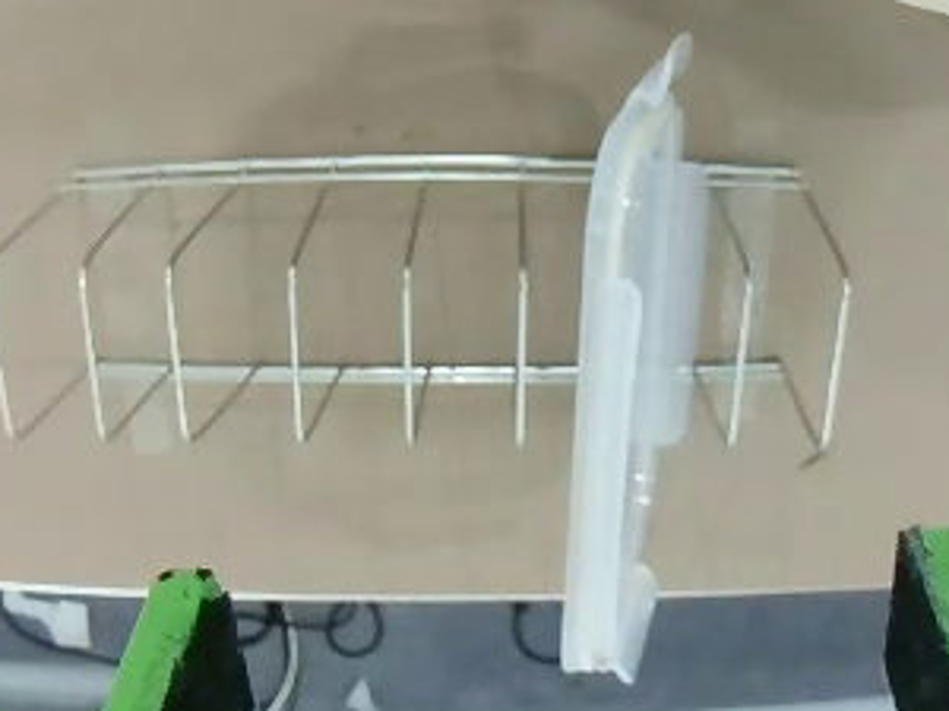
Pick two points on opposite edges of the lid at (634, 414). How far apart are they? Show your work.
Real span ≈ 19.2 cm
Endpoints: (619, 674), (654, 71)
Span in the image = sqrt((654 - 619)^2 + (674 - 71)^2) = 604 px
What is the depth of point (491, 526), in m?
0.51
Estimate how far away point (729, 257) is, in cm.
47.0
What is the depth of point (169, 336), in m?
0.47
